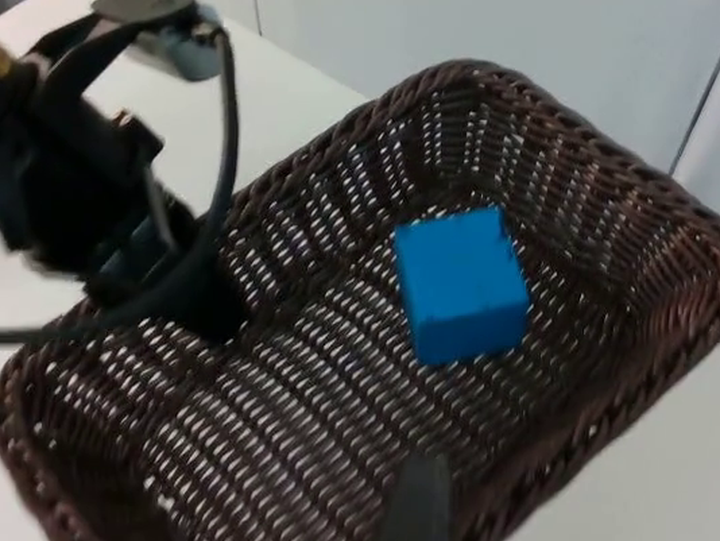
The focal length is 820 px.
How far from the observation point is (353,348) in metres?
0.537

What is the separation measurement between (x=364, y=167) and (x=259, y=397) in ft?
0.544

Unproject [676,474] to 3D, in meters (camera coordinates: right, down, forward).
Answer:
(0.209, 0.135, 0.538)

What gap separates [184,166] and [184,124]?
48mm

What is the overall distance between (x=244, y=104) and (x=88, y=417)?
0.349m

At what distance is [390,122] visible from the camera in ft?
1.777

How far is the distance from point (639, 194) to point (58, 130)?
321 mm

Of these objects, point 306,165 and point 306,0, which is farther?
point 306,0

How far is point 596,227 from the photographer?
521 millimetres

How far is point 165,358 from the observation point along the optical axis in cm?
50.5

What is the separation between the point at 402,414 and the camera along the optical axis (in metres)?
0.508

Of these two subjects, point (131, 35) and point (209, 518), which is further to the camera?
point (209, 518)

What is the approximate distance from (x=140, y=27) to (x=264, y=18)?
0.464 meters

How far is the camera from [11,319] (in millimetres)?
605

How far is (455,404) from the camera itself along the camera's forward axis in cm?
51.3

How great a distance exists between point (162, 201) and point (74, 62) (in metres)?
0.068

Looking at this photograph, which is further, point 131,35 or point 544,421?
point 544,421

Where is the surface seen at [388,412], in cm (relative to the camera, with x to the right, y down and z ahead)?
(1.8, 8.8, 51.0)

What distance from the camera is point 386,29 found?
66.2 centimetres

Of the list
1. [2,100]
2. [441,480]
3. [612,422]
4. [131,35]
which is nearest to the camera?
[441,480]

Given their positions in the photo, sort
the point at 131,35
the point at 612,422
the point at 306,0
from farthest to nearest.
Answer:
the point at 306,0
the point at 612,422
the point at 131,35

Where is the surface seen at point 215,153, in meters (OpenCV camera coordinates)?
(-0.122, -0.099, 0.699)

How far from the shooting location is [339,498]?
1.569 feet
